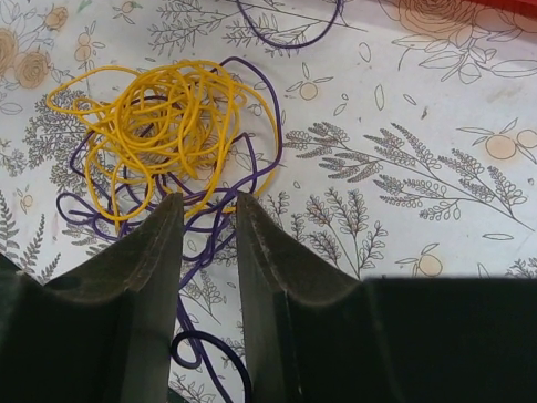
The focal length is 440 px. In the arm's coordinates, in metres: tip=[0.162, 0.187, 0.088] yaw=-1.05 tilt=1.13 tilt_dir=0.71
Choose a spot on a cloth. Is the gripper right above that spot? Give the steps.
Cloth: at (423, 169)
Spot straight below the gripper: (268, 217)
Error right in the picture ~ 0.072 m
Error up in the picture ~ 0.020 m
Picture right, in the arm's axes = (cos(yaw), sin(yaw)) = (cos(-1.05), sin(-1.05)) = (0.498, -0.867)
Picture up, in the arm's axes = (-sin(yaw), cos(yaw)) = (0.867, 0.498)
Move = error right * picture right + error up * picture up = 0.072 * (0.498, -0.867) + 0.020 * (0.867, 0.498) = (0.053, -0.052) m
Target = tip + move = (0.162, 0.187) + (0.053, -0.052) = (0.215, 0.135) m
Distance to move = sqrt(0.053**2 + (-0.052)**2) = 0.074 m
Lined up (within 0.02 m)? 0.074 >= 0.02, so no
